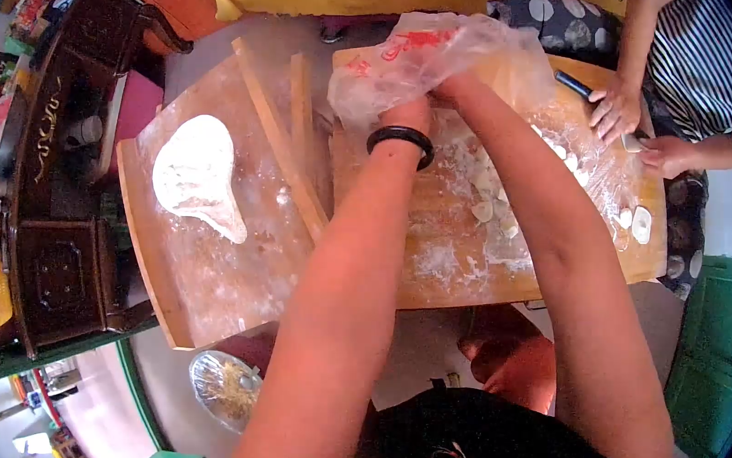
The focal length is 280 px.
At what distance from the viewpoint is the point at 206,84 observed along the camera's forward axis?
1.182 feet

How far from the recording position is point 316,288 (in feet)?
0.639

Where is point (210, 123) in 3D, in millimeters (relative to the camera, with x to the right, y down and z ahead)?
(-185, -127, 286)

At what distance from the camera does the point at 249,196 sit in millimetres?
348

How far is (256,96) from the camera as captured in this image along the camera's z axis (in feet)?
1.012

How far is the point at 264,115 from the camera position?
1.005 ft

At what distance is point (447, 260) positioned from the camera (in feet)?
1.323

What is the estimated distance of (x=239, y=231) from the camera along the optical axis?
310 mm

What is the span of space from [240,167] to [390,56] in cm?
24.0

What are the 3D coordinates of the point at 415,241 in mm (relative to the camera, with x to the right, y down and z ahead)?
(72, 19, 413)

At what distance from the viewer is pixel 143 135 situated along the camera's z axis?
14.56 inches

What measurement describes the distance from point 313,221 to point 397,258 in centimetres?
11.0

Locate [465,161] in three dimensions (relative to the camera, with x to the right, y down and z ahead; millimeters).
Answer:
(150, -100, 399)

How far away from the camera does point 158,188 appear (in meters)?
0.290

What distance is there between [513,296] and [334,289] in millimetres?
323
